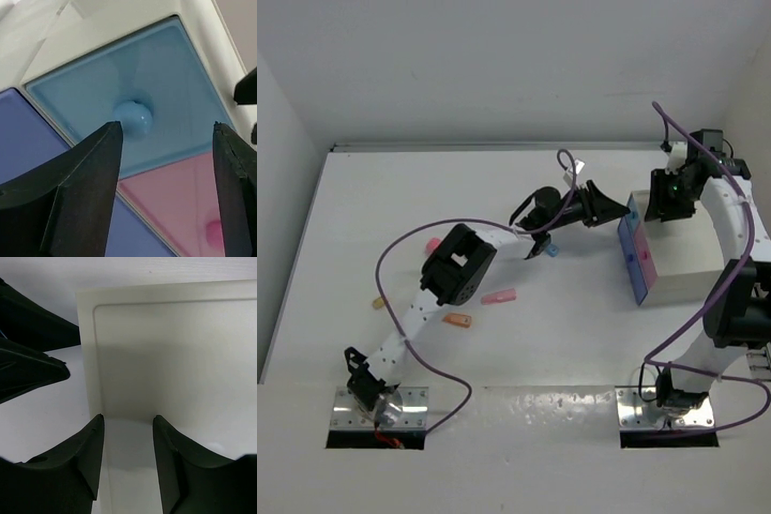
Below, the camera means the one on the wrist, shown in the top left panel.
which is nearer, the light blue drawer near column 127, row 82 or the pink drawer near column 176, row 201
The light blue drawer.
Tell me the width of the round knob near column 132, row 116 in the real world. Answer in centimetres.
Probably around 1.4cm.
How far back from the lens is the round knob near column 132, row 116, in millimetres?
Its depth is about 151mm.
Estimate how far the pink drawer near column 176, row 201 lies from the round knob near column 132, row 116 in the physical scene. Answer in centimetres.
Estimated: 7.5cm.
